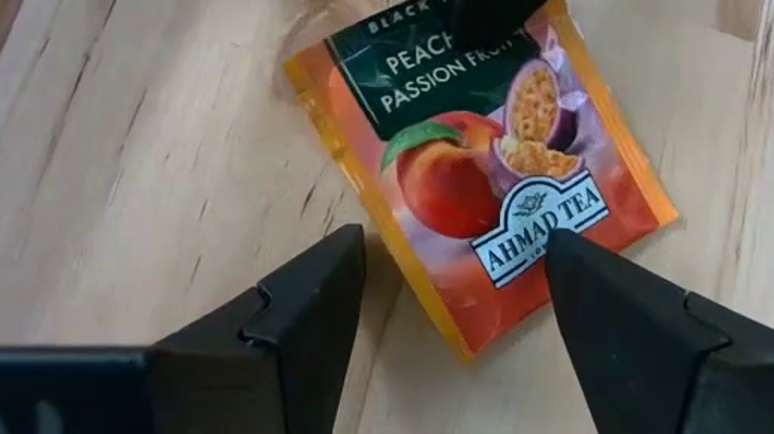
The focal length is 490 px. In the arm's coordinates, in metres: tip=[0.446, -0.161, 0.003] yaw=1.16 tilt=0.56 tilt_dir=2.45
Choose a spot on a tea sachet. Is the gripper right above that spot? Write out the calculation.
Tea sachet: pixel (484, 172)
Spot straight below the gripper: (464, 253)
Gap right in the picture ≈ 0.000 m
Gap up in the picture ≈ 0.017 m
Picture right, in the arm's axes = (cos(yaw), sin(yaw)) = (cos(1.16), sin(1.16)) = (0.399, 0.917)
Picture up, in the arm's axes = (-sin(yaw), cos(yaw)) = (-0.917, 0.399)
Move = gap right × picture right + gap up × picture up = 0.000 × (0.399, 0.917) + 0.017 × (-0.917, 0.399) = (-0.016, 0.007) m
New position = tip + move = (0.446, -0.161) + (-0.016, 0.007) = (0.430, -0.154) m
Distance to move = √((-0.016)² + 0.007²) = 0.017 m
Lined up (within 0.02 m)? 0.017 < 0.02, so yes
